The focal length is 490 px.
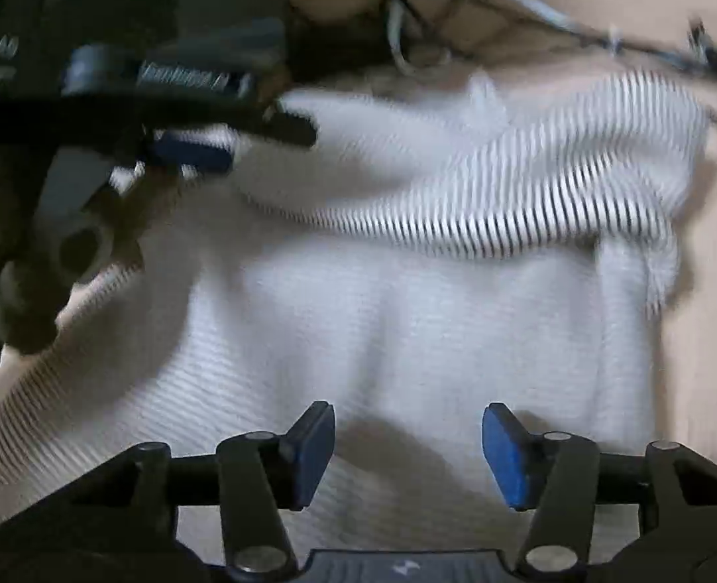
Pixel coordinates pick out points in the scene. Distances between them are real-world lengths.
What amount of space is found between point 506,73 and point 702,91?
159 mm

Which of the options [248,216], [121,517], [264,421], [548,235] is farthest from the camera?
[248,216]

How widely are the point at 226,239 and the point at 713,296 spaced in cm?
23.2

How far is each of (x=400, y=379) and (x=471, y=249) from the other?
65mm

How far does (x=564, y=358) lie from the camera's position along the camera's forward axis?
16.2cm

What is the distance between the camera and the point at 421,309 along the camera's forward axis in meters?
0.196

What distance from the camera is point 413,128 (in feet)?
0.862

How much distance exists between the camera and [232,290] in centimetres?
21.3

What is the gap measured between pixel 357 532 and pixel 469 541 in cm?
3.5

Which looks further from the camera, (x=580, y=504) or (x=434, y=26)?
(x=434, y=26)

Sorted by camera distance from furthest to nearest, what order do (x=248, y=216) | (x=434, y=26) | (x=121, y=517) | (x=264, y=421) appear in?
(x=434, y=26), (x=248, y=216), (x=264, y=421), (x=121, y=517)

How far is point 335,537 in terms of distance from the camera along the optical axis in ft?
0.468

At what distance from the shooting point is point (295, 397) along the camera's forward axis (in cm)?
17.4

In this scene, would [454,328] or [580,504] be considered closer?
[580,504]

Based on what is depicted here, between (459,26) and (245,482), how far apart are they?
0.408 meters

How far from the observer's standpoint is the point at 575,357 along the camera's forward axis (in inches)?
6.33

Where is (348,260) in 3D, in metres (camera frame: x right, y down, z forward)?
(-0.004, -0.013, 0.215)

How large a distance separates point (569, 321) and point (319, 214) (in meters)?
0.126

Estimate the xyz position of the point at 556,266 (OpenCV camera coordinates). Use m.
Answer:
(0.079, -0.010, 0.189)

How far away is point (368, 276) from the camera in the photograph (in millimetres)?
209

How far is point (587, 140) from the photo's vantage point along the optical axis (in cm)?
21.0

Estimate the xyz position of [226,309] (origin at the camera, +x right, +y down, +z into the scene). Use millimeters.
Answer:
(-56, 7, 205)

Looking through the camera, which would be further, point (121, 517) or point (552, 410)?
point (552, 410)
